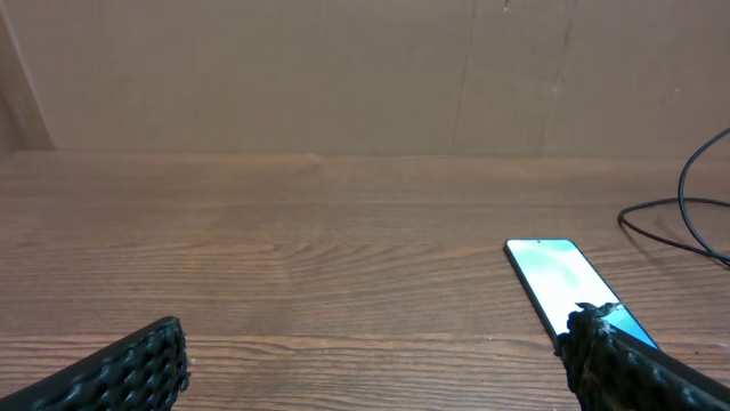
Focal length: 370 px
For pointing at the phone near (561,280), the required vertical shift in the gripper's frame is down.
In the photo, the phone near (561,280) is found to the right of the gripper.
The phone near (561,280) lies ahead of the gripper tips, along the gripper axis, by 0.211 metres.
